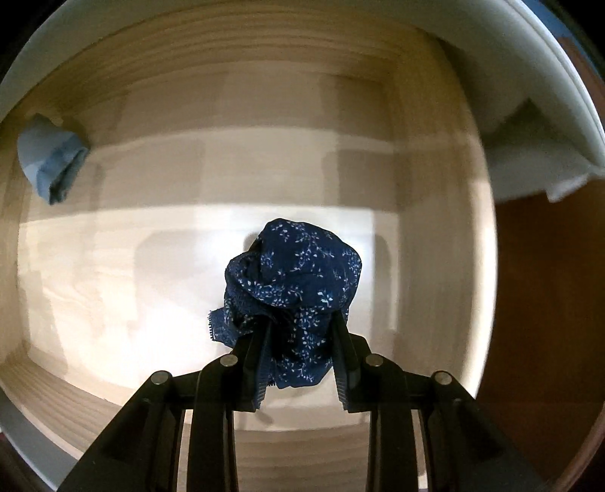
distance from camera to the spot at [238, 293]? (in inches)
About 4 in
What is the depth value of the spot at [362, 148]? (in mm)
About 144 mm
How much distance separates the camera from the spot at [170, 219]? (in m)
About 0.13 m
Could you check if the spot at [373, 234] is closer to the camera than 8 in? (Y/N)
Y
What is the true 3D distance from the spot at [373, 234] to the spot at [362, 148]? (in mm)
About 59 mm
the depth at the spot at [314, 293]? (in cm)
About 9 cm
